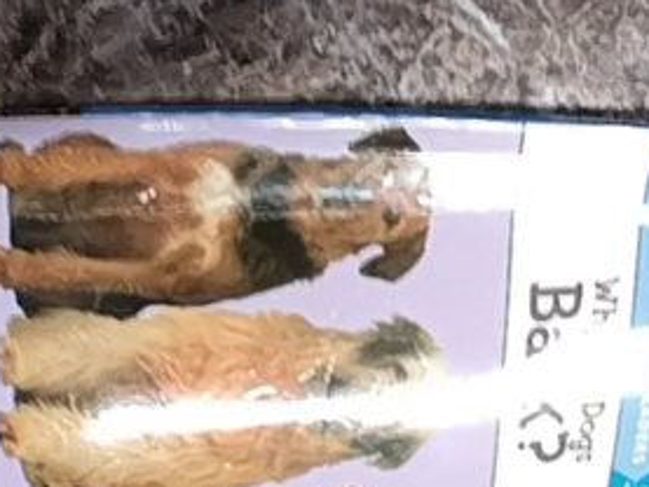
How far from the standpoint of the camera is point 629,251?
222 millimetres

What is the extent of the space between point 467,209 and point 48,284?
11.5cm

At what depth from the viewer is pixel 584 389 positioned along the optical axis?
0.230m

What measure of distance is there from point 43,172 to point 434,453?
13.5 cm

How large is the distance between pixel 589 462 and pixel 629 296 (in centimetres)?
5.5

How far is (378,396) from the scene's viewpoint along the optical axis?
222 millimetres

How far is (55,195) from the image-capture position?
7.98 inches

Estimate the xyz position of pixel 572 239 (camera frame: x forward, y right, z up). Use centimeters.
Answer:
(21.9, 7.0, 0.1)

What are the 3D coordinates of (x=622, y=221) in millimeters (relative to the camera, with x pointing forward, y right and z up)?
(220, 85, 6)

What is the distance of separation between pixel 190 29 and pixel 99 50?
0.080ft

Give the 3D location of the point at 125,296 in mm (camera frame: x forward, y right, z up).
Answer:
(210, -53, -14)

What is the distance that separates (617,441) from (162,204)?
0.506 feet

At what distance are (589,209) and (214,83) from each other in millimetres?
109

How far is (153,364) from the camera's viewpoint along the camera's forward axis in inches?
8.41

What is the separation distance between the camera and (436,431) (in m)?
0.227

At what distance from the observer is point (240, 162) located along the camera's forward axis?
20.5 cm

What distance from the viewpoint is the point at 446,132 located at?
8.14 inches

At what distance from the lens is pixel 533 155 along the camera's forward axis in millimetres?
211
